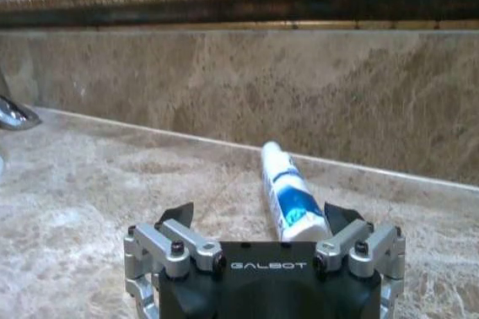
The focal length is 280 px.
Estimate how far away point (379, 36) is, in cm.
29.5
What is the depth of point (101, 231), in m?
0.267
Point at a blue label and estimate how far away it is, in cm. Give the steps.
Pixel: (296, 202)
Edge pixels: (281, 209), (313, 198)
Apparent size = sqrt((313 - 281)^2 + (209 - 198)^2) = 34 px
Actual size: about 2.7 cm
Depth = focal length * actual size / apparent size = 280 * 2.7 / 34 = 22.2 cm
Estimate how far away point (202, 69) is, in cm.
39.7
